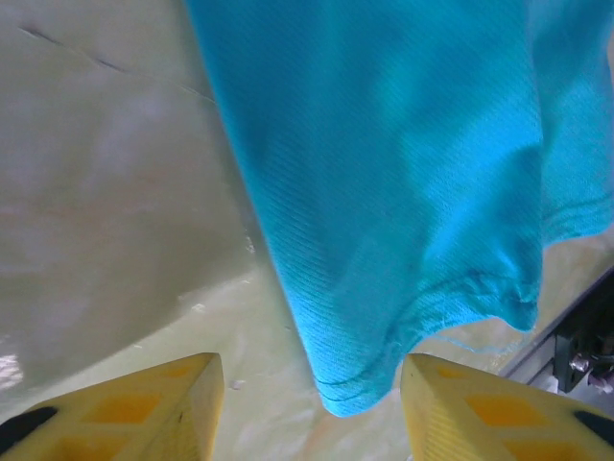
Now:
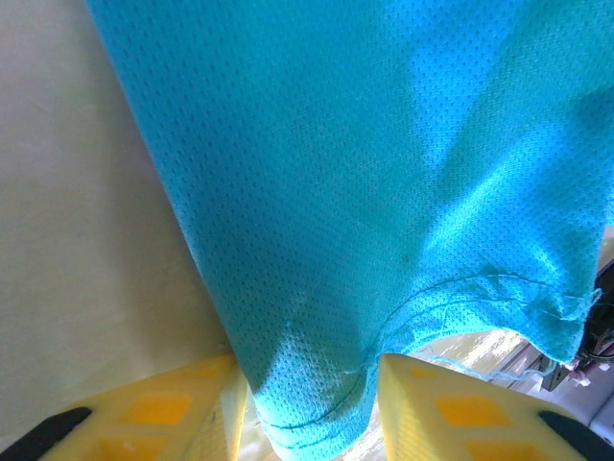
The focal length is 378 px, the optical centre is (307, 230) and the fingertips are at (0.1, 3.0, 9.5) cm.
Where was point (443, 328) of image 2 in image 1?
[445, 319]
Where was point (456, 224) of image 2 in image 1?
[444, 240]
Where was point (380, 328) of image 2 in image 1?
[395, 318]
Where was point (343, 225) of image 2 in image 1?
[365, 244]
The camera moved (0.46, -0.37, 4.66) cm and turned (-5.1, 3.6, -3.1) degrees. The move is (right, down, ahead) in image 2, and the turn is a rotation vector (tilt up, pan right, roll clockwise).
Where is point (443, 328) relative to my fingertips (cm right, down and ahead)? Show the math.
Match in image 1: (445, 319)
Lens distortion: small
Without the rotation = (445, 319) rotated by (5.1, -3.6, 3.1) degrees = (413, 289)
Shift in y = 289 − 328 = -39 px
Pixels from centre = 289 − 230 = 59 px
Depth = (focal length × move down − pixels from centre × move ahead) ÷ shift = (378 × (-0.37) − 59 × 4.66) ÷ (-39) = (-139.86 − 274.94) ÷ (-39) = -414.8 ÷ (-39) = 10.6 cm
Right of the camera = (x − centre x) × depth ÷ focal length = (443 − 307) × 10.6 ÷ 378 = 3.8 cm
Down from the camera = (y − centre y) × depth ÷ focal length = (328 − 230) × 10.6 ÷ 378 = 2.7 cm
From the fingertips = (right, down, depth) − fingertips = (3.8, 2.7, 10.6) − (0.1, 3.0, 9.5) = (3.7, -0.3, 1.1) cm
Between the fingers? maybe
